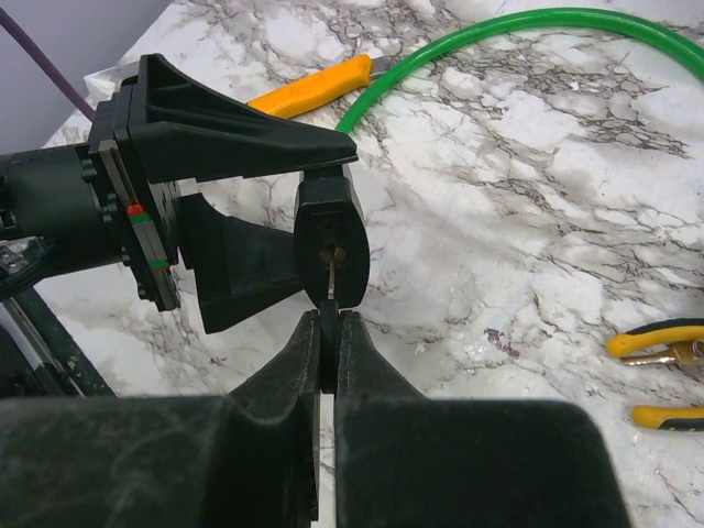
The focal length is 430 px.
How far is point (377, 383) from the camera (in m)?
0.09
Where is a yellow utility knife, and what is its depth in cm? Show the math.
Position in the image: (311, 92)
Opposite edges: (316, 72), (328, 102)
Size in the image = √((328 - 316)² + (102 - 72)²) = 32 px
Real size ≈ 2.8 cm
Distance from the camera = focal length × real size / size in the image = 430 × 2.8 / 32 = 37.6 cm
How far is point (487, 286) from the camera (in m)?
0.28
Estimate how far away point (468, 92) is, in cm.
34.0
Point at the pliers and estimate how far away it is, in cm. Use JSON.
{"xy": [683, 334], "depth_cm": 23.0}
